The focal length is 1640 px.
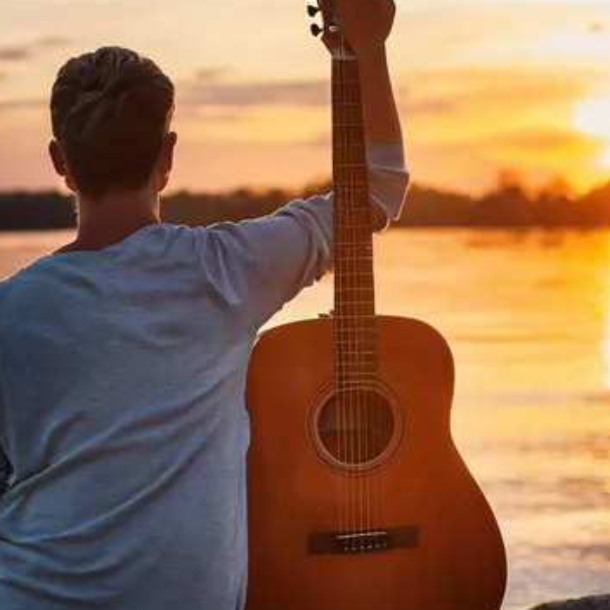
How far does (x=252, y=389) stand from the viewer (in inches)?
195

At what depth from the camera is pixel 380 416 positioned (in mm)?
5068

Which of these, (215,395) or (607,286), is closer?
(215,395)

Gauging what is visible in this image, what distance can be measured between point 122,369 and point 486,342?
18.5 meters

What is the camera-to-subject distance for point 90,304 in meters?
4.38

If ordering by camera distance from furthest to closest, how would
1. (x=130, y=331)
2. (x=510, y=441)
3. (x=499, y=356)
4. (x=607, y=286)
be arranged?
(x=607, y=286) → (x=499, y=356) → (x=510, y=441) → (x=130, y=331)

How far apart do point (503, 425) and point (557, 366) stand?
5178mm

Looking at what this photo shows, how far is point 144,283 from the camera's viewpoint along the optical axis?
4.42m

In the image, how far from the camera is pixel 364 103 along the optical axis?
196 inches

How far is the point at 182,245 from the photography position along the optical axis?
176 inches

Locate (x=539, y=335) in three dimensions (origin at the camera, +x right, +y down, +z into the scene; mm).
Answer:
(3461, 447, 24034)

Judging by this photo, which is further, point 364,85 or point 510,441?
point 510,441

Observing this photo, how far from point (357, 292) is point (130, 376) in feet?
2.81

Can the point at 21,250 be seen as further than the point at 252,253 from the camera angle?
Yes

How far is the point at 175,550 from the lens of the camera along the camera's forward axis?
443 centimetres

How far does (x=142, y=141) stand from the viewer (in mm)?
4420

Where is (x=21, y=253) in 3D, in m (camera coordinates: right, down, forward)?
(-10.18, -1.84, 59.07)

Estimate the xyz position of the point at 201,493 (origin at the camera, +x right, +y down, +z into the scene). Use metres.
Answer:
(-0.28, 0.51, 4.49)

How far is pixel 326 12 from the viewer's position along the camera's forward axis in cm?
508

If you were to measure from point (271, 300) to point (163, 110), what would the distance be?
622mm

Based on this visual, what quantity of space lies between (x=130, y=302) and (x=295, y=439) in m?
0.83

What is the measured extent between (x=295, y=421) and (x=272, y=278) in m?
0.55

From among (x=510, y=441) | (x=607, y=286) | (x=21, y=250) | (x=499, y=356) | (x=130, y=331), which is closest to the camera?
(x=130, y=331)
